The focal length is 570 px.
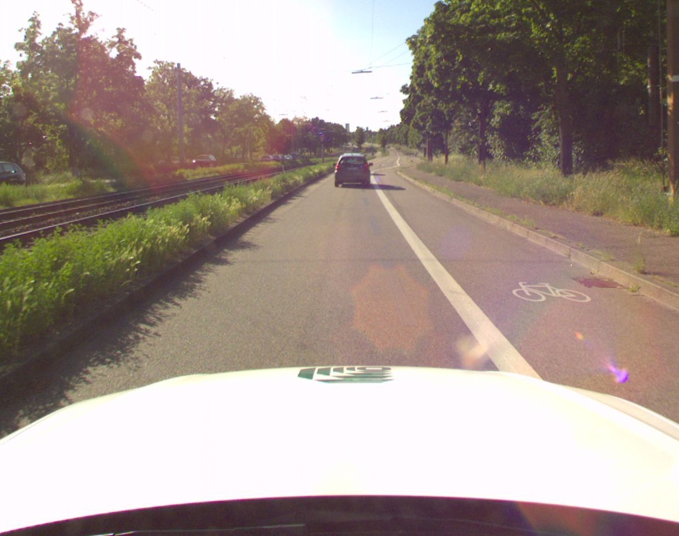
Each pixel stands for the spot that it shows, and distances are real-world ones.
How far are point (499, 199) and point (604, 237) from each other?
7.91 m

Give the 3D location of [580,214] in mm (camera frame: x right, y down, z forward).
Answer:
(5212, -1172, 12390)

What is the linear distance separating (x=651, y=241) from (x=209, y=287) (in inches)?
256

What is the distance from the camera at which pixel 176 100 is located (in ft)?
223

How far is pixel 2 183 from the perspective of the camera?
17055 millimetres

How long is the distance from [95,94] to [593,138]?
31.5 metres

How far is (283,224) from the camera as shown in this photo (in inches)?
487

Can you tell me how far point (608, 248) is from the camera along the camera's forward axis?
26.6 feet

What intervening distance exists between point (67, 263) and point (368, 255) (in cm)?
433

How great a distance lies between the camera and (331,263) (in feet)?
26.3

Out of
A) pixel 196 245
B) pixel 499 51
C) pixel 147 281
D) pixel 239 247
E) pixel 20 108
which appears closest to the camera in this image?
pixel 147 281

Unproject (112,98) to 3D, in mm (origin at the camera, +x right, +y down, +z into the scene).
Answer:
(-14588, -10673, 34999)

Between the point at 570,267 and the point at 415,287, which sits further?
the point at 570,267

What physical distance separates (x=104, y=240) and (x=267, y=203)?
962cm

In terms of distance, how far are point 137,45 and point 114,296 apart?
34.7 meters

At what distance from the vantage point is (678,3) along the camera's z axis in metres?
10.2

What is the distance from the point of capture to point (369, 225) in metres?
12.0

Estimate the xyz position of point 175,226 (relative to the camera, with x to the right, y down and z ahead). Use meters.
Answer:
(-2.32, -0.59, 8.04)

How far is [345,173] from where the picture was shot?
25.2 m

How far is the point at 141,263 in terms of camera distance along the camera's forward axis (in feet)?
22.1

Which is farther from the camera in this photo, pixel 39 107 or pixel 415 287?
pixel 39 107

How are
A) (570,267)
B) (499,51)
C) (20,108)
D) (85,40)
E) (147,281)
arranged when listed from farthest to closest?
(85,40) → (20,108) → (499,51) → (570,267) → (147,281)

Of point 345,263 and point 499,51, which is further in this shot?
point 499,51
